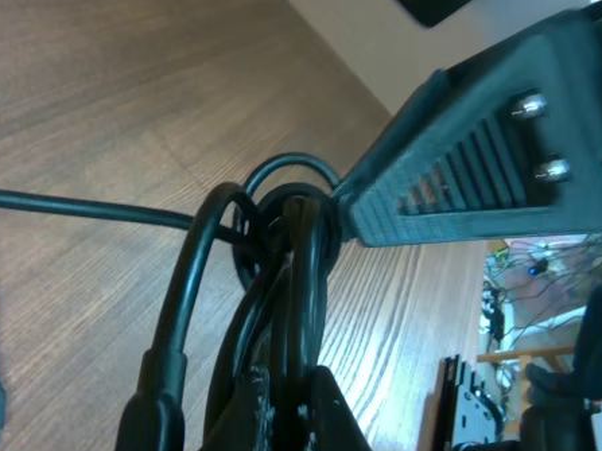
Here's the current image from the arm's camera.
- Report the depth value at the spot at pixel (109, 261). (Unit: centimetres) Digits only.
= 33.9
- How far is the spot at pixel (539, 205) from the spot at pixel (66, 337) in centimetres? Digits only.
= 29.4
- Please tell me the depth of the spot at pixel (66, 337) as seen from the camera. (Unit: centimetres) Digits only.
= 29.3
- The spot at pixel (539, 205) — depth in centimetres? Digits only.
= 13.9
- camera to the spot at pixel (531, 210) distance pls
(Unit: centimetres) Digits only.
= 13.9
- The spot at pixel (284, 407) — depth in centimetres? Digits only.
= 8.5
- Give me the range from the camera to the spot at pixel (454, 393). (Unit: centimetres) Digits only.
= 50.6
